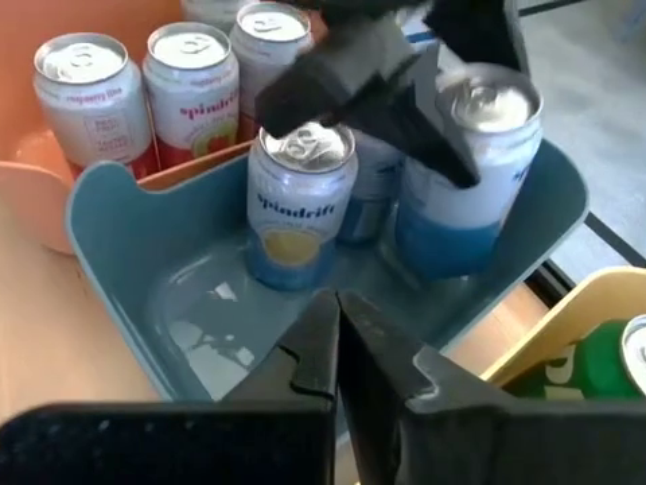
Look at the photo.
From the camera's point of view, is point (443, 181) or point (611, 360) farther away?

Point (443, 181).

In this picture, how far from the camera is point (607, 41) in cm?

Approx. 261.9 cm.

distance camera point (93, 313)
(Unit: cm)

Approx. 29.9 cm.

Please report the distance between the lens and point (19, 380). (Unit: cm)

Approx. 26.6 cm.

